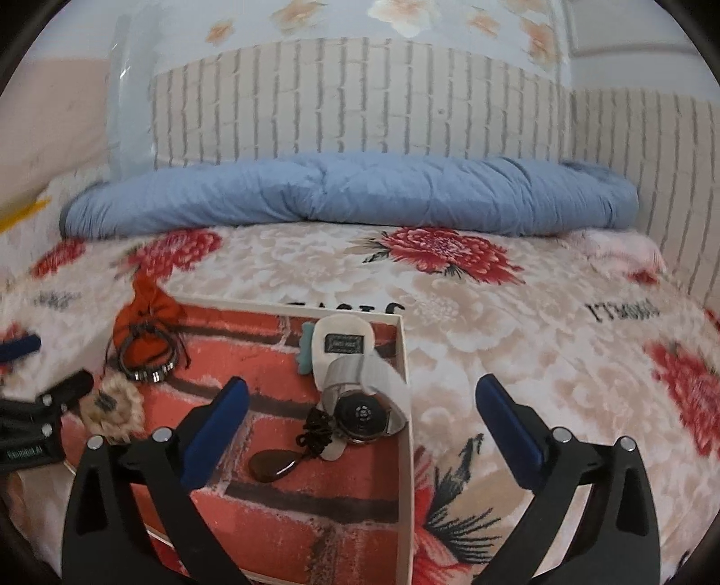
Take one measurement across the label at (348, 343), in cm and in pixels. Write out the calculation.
Real size ≈ 3.2 cm
Opposite edges: (324, 343), (363, 343)
Size in the image = 363 - 324 = 39 px
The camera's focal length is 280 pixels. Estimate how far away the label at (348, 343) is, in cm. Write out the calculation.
Distance from the camera = focal length * real size / size in the image = 280 * 3.2 / 39 = 23.0 cm
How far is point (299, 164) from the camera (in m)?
0.637
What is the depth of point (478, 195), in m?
0.586
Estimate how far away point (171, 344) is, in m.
0.225
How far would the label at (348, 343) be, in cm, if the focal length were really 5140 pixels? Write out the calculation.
Distance from the camera = focal length * real size / size in the image = 5140 * 3.2 / 39 = 421.7 cm
